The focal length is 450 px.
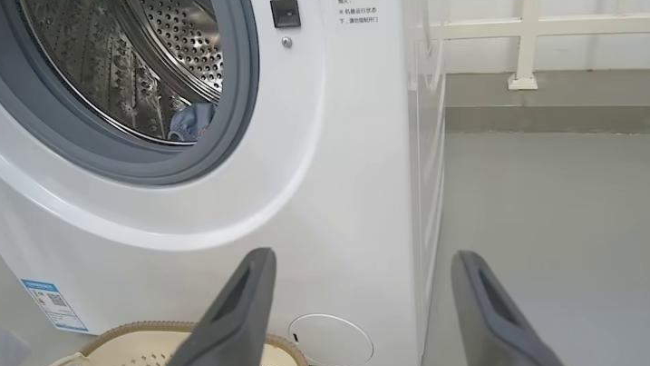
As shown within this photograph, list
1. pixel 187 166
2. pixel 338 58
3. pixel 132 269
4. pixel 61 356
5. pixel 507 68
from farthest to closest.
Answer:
pixel 507 68, pixel 61 356, pixel 132 269, pixel 187 166, pixel 338 58

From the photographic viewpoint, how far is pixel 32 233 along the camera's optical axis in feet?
1.873

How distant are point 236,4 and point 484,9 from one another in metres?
0.870

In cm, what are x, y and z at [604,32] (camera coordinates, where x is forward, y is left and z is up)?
(98.9, -64.5, 34.8)

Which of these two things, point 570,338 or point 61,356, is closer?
point 570,338

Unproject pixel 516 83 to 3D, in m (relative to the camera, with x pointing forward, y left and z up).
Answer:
(1.059, -0.466, 0.241)

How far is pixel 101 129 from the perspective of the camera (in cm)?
53.1

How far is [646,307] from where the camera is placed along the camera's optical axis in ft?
1.901

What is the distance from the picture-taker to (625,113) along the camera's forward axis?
3.232 feet

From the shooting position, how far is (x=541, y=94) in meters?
1.068

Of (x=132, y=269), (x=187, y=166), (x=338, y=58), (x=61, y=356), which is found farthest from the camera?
(x=61, y=356)

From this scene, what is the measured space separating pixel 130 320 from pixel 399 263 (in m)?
0.399

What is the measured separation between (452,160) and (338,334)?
599 mm

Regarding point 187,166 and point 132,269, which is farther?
point 132,269

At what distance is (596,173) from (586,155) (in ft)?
0.272

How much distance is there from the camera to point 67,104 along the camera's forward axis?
0.523 m

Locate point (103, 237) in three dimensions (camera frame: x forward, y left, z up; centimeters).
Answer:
(53.2, 25.7, -6.4)

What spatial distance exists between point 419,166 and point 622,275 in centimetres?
44.1

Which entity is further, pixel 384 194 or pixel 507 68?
pixel 507 68

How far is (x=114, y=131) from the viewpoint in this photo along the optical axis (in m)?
0.540

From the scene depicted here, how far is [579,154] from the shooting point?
95.3 cm

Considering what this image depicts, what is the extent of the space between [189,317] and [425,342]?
1.010ft

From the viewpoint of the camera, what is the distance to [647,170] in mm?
866
